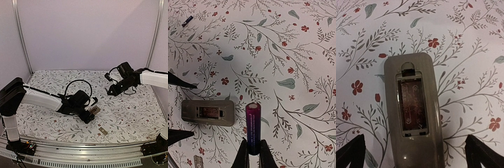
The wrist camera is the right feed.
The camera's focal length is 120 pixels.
1. By how much, and which way, is the remote control seen at x=413, y=105 off to the side of the gripper? Give it in millimeters. A rough figure will do.
left by 2
2. Project the fingertip-to-remote control seen at x=413, y=105 vector onto the approach axis: how long is it? Give it in millimeters. A rough figure will do.
23
